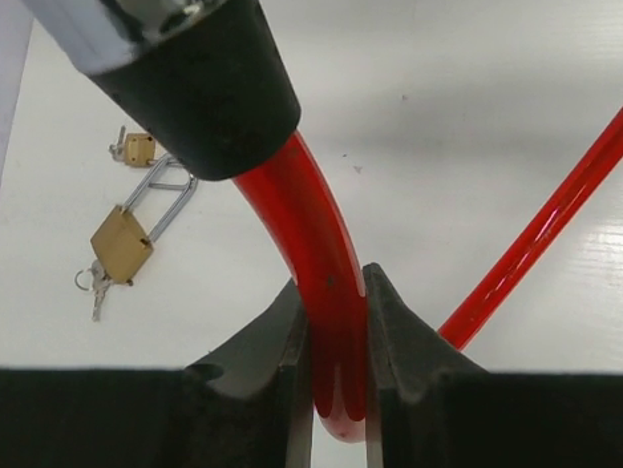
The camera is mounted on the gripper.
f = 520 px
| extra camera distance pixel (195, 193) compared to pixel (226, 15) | 0.388m |
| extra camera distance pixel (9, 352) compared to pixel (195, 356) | 0.113m |
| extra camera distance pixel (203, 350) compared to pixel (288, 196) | 0.346m |
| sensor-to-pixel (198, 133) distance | 0.071m |
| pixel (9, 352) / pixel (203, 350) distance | 0.247m |
